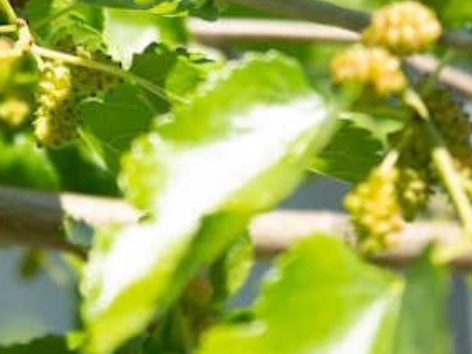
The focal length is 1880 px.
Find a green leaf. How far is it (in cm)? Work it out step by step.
Pixel: (201, 188)
Edges: (85, 348), (301, 68)
Apparent size = sqrt((301 - 85)^2 + (348 - 68)^2) = 354 px
Physical size ≈ 4.8 cm
Distance from the camera = focal length * physical size / apparent size = 1880 * 4.8 / 354 = 25.5 cm
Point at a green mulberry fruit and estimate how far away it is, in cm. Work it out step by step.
Pixel: (376, 210)
Edges: (371, 253), (378, 167)
Apparent size = sqrt((378 - 371)^2 + (253 - 167)^2) = 86 px
Physical size ≈ 1.2 cm
Distance from the camera = focal length * physical size / apparent size = 1880 * 1.2 / 86 = 26.2 cm
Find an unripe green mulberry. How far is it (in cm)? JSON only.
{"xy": [462, 148], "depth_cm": 28.1}
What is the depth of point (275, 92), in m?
0.266
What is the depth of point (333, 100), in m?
0.267
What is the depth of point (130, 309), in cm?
24.6
